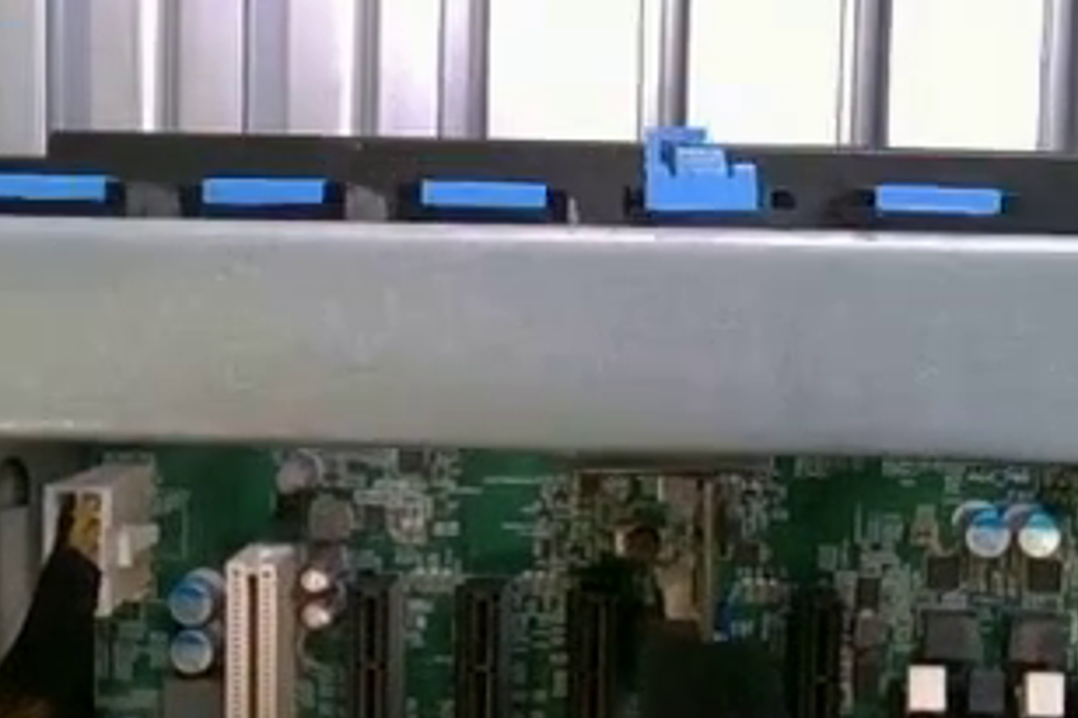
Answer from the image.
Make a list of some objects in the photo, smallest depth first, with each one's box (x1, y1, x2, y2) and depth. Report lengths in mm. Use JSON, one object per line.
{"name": "blue plastic clip", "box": [872, 186, 1004, 217], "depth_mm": 124}
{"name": "blue plastic clip", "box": [416, 179, 550, 214], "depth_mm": 125}
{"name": "blue plastic clip", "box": [200, 175, 329, 210], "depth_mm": 126}
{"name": "blue plastic clip", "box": [644, 126, 763, 214], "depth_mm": 136}

